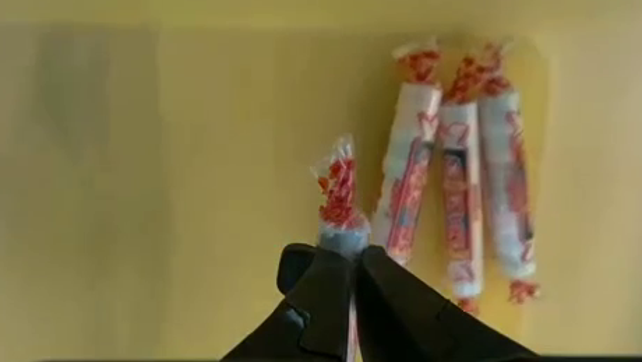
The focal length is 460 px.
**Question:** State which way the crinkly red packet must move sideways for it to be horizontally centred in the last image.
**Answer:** Left

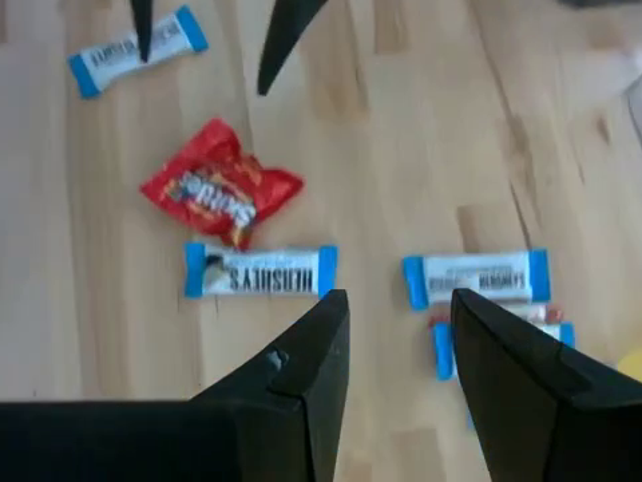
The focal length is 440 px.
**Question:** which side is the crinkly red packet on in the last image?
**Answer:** Left

